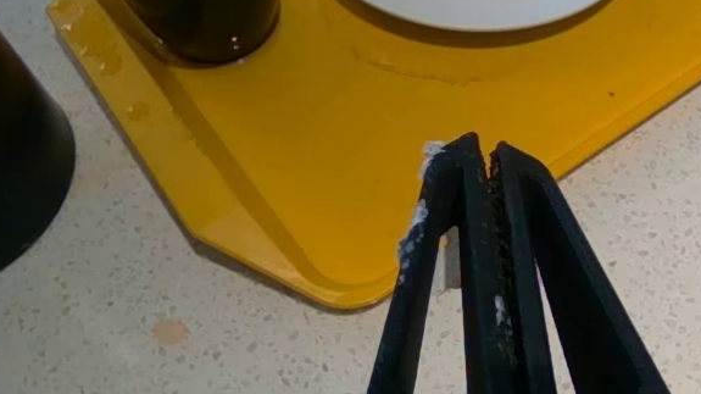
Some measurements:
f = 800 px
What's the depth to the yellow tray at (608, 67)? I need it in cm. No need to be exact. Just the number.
41
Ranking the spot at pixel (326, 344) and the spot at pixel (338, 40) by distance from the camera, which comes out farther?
spot at pixel (338, 40)
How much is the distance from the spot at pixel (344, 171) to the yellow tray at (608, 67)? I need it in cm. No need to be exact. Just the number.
15
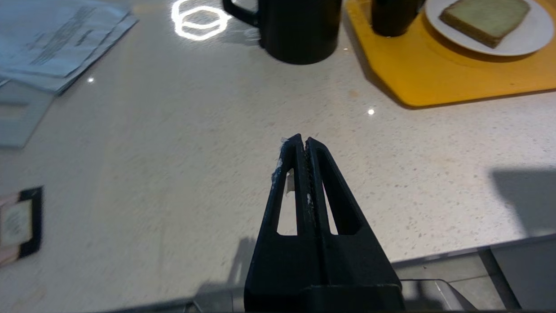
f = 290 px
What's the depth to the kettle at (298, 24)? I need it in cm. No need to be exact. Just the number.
42
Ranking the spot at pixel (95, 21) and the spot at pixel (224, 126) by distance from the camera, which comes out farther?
spot at pixel (95, 21)
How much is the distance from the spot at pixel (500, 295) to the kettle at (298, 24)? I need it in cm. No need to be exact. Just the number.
117
